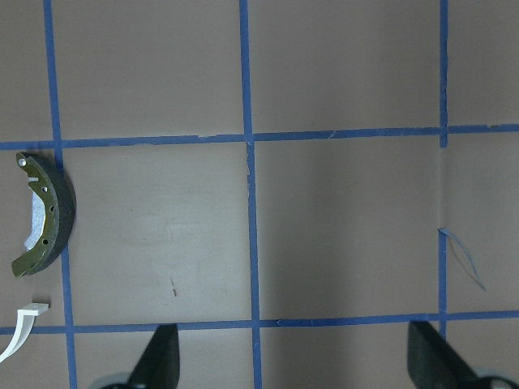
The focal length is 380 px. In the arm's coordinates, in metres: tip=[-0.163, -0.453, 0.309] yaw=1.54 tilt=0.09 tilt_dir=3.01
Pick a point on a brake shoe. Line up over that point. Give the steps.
Brake shoe: at (44, 214)
Spot straight below the gripper: (271, 234)
Gap right in the picture ≈ -0.280 m
Gap up in the picture ≈ 0.032 m
Picture right, in the arm's axes = (cos(yaw), sin(yaw)) = (cos(1.54), sin(1.54)) = (0.031, 1.000)
Picture up, in the arm's axes = (-sin(yaw), cos(yaw)) = (-1.000, 0.031)
Move = gap right × picture right + gap up × picture up = -0.280 × (0.031, 1.000) + 0.032 × (-1.000, 0.031) = (-0.041, -0.279) m
New position = tip + move = (-0.163, -0.453) + (-0.041, -0.279) = (-0.204, -0.732) m
Length of the move = √((-0.041)² + (-0.279)²) = 0.282 m
Lined up already (within 0.02 m)? 0.282 ≥ 0.02, so no
